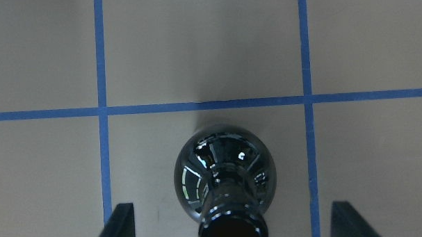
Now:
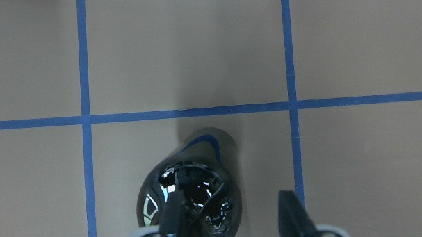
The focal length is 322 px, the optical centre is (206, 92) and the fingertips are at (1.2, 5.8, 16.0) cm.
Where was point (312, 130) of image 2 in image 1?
[327, 124]
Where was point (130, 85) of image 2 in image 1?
[146, 77]
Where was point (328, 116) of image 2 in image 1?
[343, 111]
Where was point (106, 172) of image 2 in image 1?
[122, 163]
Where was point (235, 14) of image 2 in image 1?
[251, 7]
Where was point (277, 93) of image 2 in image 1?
[292, 87]
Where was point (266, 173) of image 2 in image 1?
[281, 166]
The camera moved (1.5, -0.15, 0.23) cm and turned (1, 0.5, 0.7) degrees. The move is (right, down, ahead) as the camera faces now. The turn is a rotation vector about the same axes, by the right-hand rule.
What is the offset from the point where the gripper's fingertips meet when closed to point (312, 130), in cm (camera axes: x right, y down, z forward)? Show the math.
Same point in image 1: (327, 124)
Lens distortion: small
Corrected for the turn = (327, 124) rotated by (-1, -0.5, -0.7) degrees = (324, 128)
Parallax in x = 324 - 312 = 12 px
Pixels from centre = 324 - 206 = 118 px
Depth = (focal length * move right - pixels from centre * move ahead) / parallax = (322 * 1.5 - 118 * 0.23) / 12 = (483 - 27.14) / 12 = 455.86 / 12 = 38.0 cm
Right of the camera = (x - centre x) * depth / focal length = (312 - 206) * 38.0 / 322 = 12.5 cm
Down from the camera = (y - centre y) * depth / focal length = (130 - 92) * 38.0 / 322 = 4.5 cm
From the fingertips = (right, down, depth) - fingertips = (12.5, 4.5, 38.0) - (1.2, 5.8, 16.0) = (11.3, -1.3, 22.0) cm
Between the fingers? no
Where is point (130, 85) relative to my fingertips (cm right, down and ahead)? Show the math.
Same point in image 1: (146, 77)
Lens distortion: small
Corrected for the turn = (146, 77) rotated by (-1, -0.5, -0.7) degrees = (143, 83)
Parallax in x = 143 - 130 = 13 px
Pixels from centre = 143 - 206 = -63 px
Depth = (focal length * move right - pixels from centre * move ahead) / parallax = (322 * 1.5 - (-63) * 0.23) / 13 = (483 - (-14.49)) / 13 = 497.49 / 13 = 38.3 cm
Right of the camera = (x - centre x) * depth / focal length = (130 - 206) * 38.3 / 322 = -9.0 cm
Down from the camera = (y - centre y) * depth / focal length = (85 - 92) * 38.3 / 322 = -0.8 cm
From the fingertips = (right, down, depth) - fingertips = (-9.0, -0.8, 38.3) - (1.2, 5.8, 16.0) = (-10.2, -6.6, 22.3) cm
Between the fingers? no
